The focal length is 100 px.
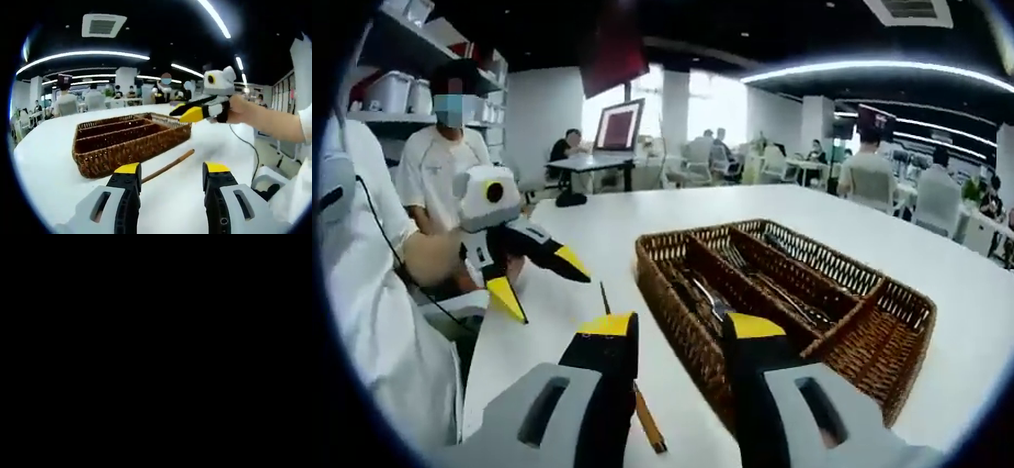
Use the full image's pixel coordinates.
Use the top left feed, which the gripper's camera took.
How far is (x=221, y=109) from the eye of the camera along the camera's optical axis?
7.98 inches

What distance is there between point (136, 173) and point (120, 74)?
4.445m

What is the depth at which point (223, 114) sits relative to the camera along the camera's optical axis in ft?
0.802

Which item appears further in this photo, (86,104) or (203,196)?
(86,104)

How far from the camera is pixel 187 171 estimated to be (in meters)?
0.180

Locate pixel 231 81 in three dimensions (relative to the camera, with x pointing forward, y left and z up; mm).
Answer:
(209, -161, 96)

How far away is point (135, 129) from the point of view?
27.9 cm

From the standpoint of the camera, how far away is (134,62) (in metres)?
3.733

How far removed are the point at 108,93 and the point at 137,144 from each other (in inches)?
115.55

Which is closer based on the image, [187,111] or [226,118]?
[187,111]

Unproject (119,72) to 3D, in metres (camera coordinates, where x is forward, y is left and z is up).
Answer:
(3.573, 1.941, 1.967)

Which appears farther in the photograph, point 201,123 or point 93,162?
point 201,123

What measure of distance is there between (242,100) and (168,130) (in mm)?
206

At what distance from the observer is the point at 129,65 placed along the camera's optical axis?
12.087 ft

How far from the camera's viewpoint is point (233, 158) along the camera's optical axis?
205 millimetres

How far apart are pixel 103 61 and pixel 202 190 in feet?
15.234

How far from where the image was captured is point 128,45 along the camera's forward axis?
232.9 centimetres
